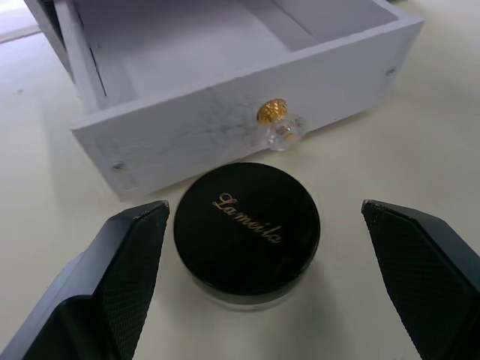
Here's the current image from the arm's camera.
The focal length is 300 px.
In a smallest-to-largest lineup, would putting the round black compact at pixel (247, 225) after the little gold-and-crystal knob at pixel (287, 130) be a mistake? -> no
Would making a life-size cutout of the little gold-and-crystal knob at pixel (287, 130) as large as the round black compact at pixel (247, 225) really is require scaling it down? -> no
